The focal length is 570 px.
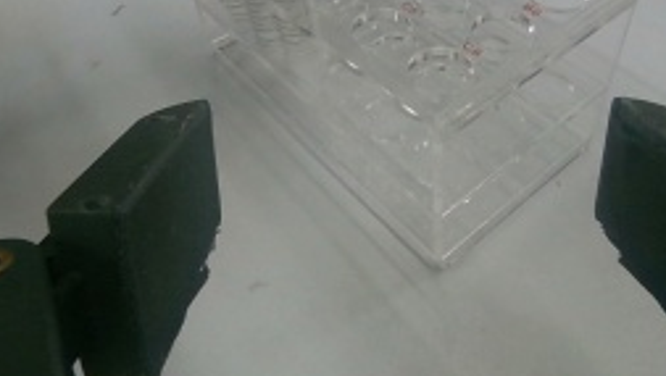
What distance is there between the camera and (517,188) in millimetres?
202

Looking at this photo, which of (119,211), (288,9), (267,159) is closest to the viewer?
(119,211)

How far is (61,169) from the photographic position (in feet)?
0.782

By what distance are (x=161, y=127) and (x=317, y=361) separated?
0.364ft

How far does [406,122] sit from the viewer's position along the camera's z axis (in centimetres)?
14.7

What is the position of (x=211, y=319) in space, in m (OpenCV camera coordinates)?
(-0.039, 0.042, 0.193)

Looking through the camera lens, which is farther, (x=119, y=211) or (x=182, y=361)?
(x=182, y=361)

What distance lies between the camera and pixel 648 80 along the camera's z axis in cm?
22.6

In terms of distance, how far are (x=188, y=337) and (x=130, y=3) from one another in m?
0.191

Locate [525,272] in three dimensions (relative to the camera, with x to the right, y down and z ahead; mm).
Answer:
(63, 27, 187)

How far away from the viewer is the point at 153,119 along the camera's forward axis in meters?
0.094

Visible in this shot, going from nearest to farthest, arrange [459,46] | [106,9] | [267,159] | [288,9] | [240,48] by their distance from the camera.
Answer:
[459,46], [288,9], [267,159], [240,48], [106,9]

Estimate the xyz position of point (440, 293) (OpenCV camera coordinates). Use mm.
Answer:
(35, 34, 187)

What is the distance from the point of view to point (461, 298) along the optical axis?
185 millimetres

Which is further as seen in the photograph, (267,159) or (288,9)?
(267,159)

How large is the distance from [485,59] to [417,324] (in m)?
0.086

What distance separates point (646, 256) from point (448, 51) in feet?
0.271

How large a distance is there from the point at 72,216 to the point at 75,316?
1.3cm

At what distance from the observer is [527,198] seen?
20.2 cm

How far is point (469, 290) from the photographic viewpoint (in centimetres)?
18.6

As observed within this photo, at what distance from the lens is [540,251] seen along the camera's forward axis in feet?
0.625

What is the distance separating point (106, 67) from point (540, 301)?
216mm

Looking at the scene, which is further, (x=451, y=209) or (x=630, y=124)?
(x=451, y=209)
